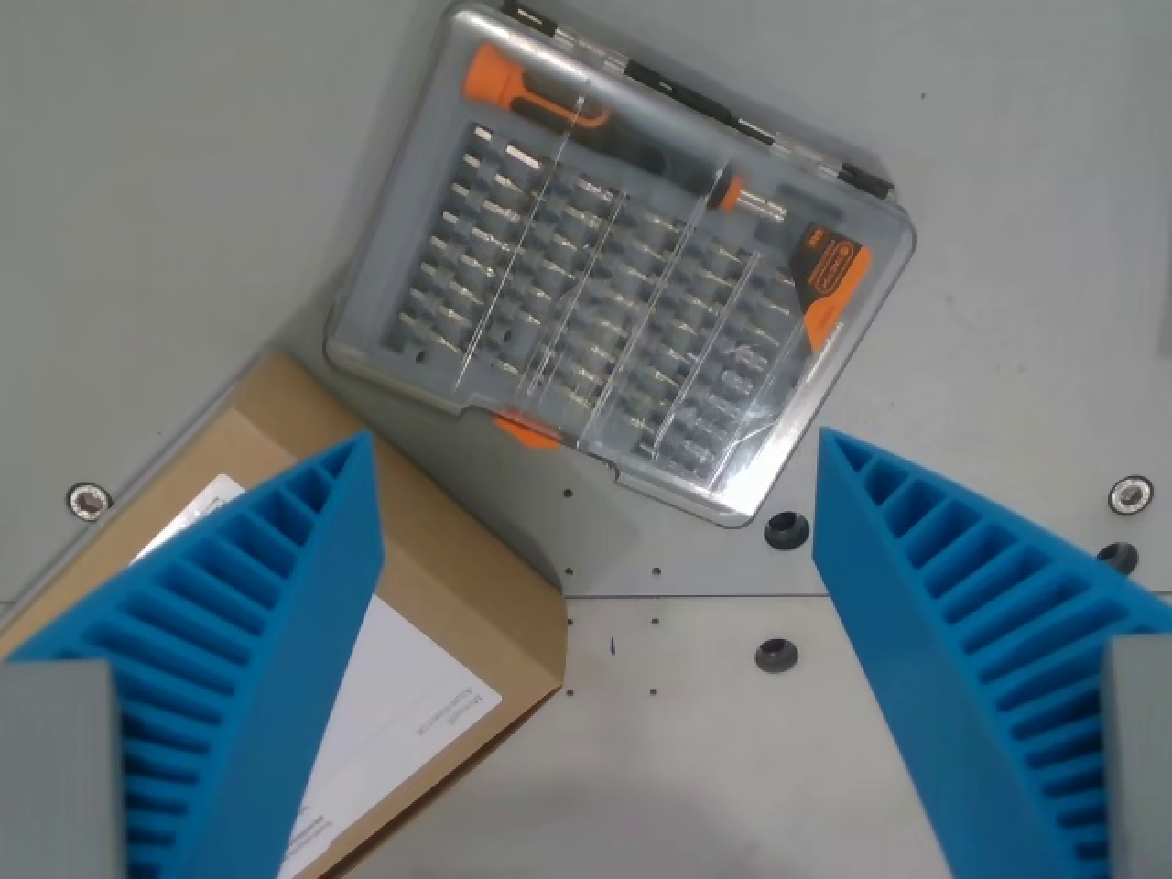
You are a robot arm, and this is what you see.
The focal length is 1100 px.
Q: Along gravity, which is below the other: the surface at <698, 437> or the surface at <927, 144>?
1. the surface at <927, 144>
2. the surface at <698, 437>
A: 1. the surface at <927, 144>
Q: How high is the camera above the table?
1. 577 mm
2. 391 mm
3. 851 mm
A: 2. 391 mm
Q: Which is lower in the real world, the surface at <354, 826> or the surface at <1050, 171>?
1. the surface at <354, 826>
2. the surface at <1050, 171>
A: 2. the surface at <1050, 171>
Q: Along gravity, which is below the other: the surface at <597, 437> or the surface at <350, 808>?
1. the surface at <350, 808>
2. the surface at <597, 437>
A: 2. the surface at <597, 437>
